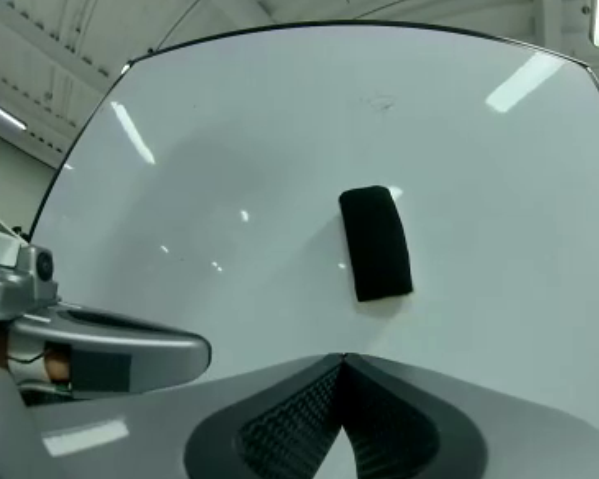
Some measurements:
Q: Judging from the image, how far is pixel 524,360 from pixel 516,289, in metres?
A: Around 0.071 metres.
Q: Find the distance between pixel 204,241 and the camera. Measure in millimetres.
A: The camera is 296 millimetres from pixel 204,241.
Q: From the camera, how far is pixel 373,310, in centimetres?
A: Estimated at 22.0 centimetres.
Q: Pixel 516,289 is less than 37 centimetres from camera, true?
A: Yep.
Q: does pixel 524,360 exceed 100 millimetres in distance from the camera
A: Yep.
